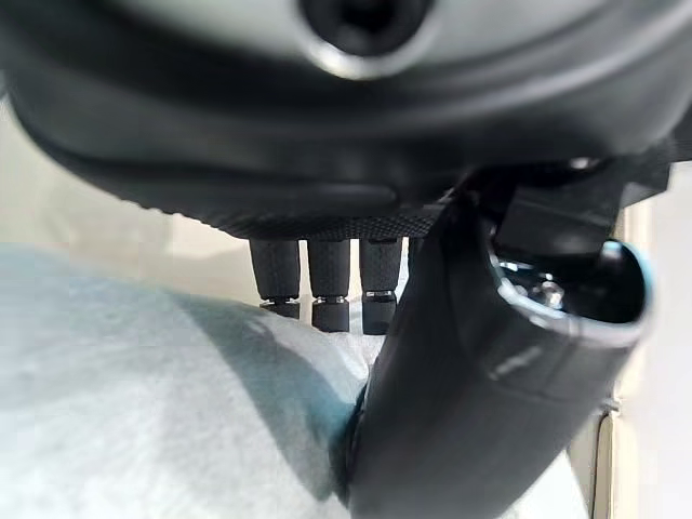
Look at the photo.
pixel (72, 488) distance from lens (cm): 4.9
depth at pixel (452, 476) (cm): 7.1
farther-by pixel (274, 265) vs pixel (235, 383) (cm): 5.7
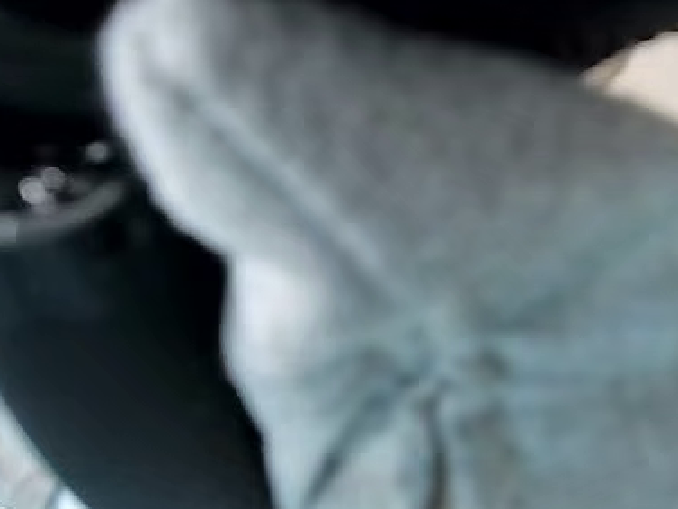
pixel (655, 443) distance from lens (cm): 6.6
depth at pixel (621, 428) (cm): 6.7
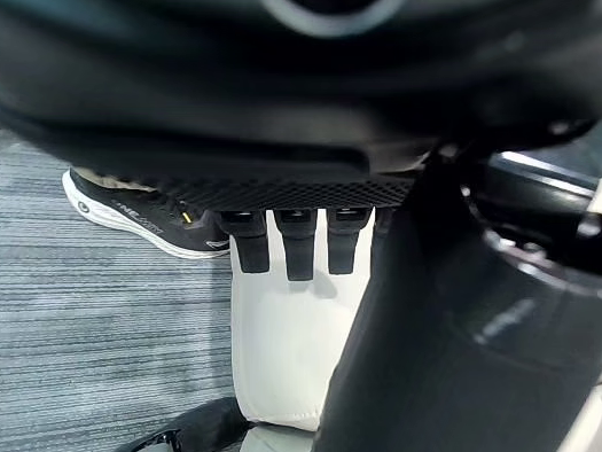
pixel (62, 403) distance from lens (cm): 53.0
depth at pixel (62, 431) (cm): 51.6
